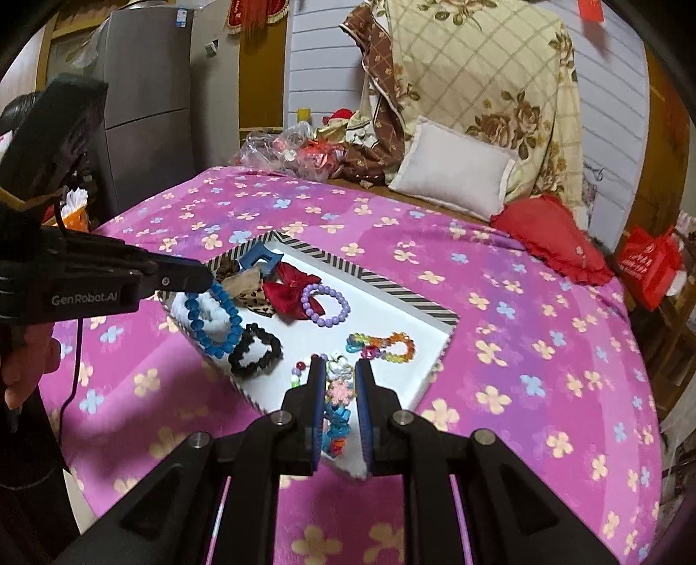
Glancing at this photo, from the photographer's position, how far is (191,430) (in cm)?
20.8

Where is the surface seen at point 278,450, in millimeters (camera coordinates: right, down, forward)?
(-17, 45, 68)

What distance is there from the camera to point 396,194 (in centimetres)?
86.7

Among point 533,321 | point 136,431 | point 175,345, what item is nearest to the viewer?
point 136,431

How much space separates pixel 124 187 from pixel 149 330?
1.207 m

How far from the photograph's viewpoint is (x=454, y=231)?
51.4 centimetres

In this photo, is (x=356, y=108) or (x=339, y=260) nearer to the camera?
(x=339, y=260)

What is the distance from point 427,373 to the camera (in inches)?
10.83

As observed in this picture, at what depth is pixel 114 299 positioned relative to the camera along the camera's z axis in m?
0.078

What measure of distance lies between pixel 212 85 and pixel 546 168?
188.9cm

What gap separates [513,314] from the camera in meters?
0.361

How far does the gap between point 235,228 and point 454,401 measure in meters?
0.505

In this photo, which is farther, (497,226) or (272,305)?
(497,226)

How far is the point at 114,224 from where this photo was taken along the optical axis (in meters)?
0.561

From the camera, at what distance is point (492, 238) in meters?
0.527

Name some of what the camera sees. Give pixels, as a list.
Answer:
- mixed charm bracelet (339, 393)

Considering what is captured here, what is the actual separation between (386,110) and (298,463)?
3.521ft

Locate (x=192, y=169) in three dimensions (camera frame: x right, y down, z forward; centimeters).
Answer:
(-85.8, -76.9, 130.1)
